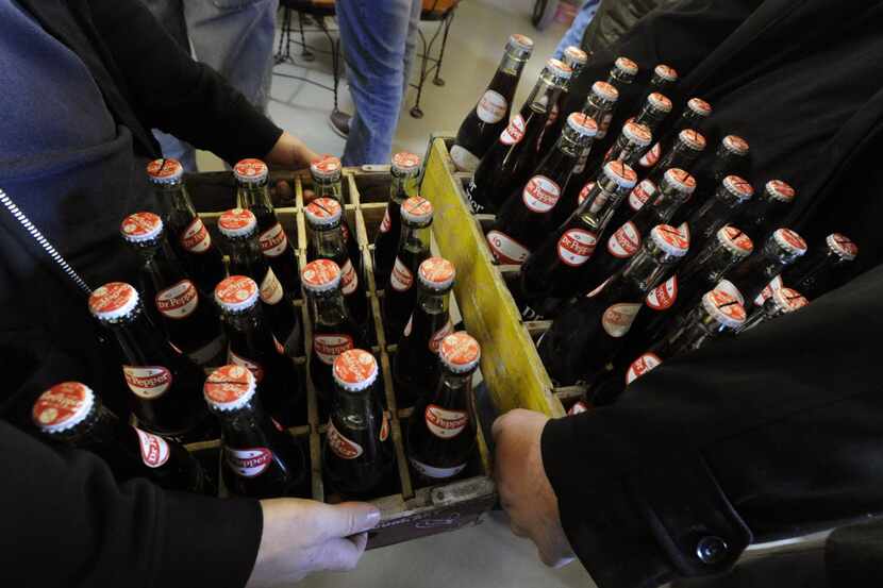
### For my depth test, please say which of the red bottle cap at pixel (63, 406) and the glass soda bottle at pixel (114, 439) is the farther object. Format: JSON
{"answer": "glass soda bottle"}

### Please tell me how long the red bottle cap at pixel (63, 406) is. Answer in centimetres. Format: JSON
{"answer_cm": 2.9}

